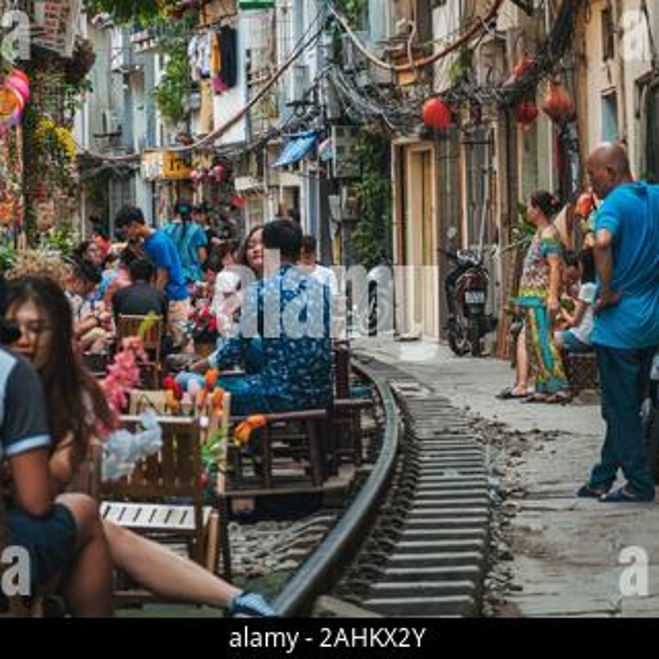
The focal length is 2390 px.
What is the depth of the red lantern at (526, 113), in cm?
2893.8
